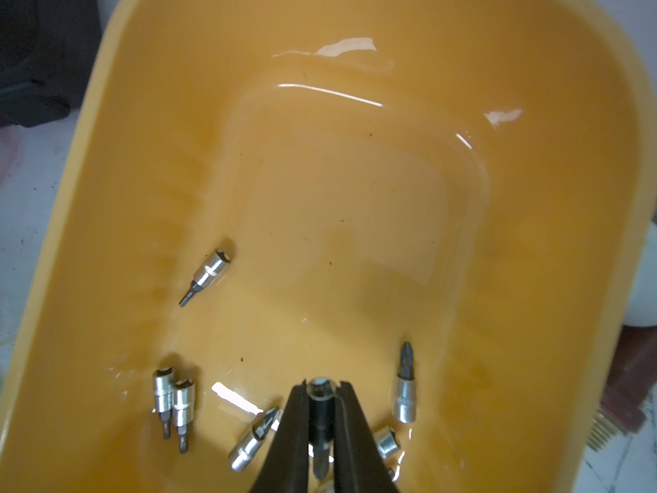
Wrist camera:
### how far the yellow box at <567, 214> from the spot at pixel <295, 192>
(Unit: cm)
10.8 cm

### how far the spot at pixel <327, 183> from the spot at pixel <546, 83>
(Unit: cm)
8.9 cm

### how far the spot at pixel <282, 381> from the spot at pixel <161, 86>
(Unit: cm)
13.4 cm

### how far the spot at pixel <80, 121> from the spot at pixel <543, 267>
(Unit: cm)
15.8 cm

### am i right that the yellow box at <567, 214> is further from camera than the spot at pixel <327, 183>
no

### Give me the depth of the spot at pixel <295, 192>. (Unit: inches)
5.6 in

